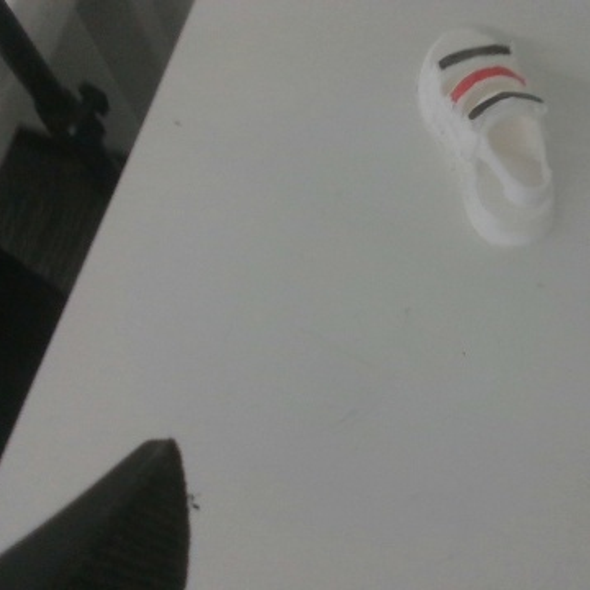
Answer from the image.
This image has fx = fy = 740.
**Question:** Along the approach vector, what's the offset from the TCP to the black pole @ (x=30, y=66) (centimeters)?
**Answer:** 33.0 centimeters.

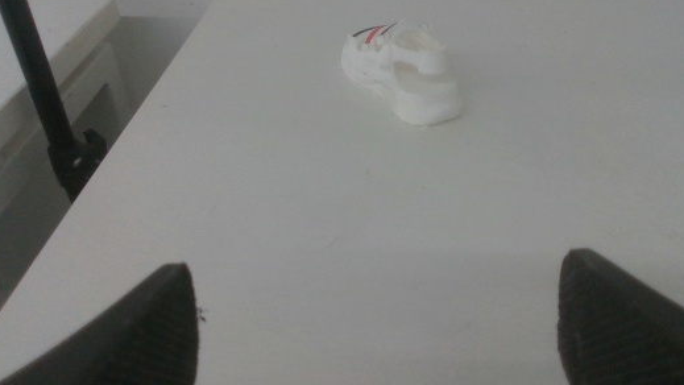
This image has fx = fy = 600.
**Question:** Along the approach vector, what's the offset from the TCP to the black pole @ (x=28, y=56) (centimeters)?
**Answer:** 32.3 centimeters.

